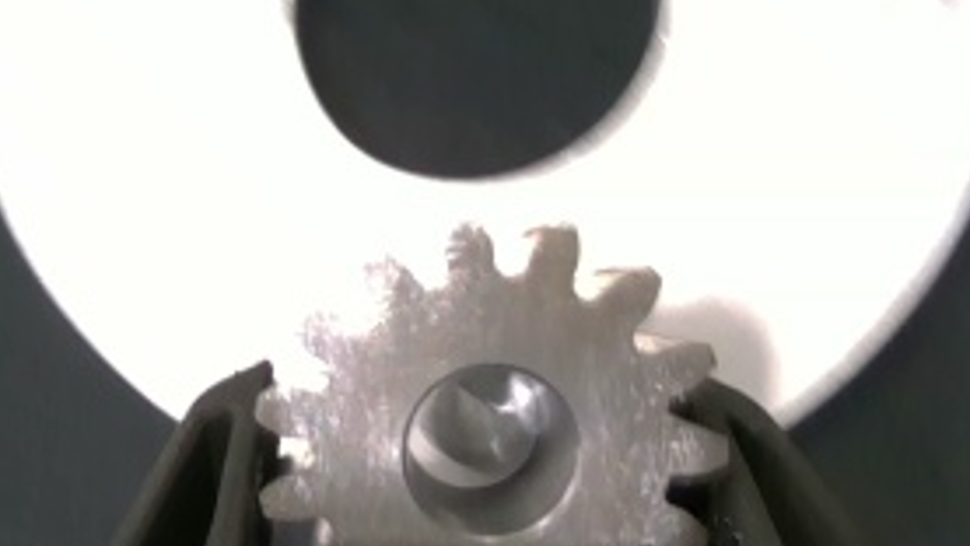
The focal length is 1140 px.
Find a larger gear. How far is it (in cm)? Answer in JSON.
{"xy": [495, 530], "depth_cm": 10.4}
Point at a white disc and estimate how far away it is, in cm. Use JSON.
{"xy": [775, 176], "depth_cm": 15.0}
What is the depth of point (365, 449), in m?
0.103
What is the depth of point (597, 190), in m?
0.152
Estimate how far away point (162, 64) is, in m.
0.153
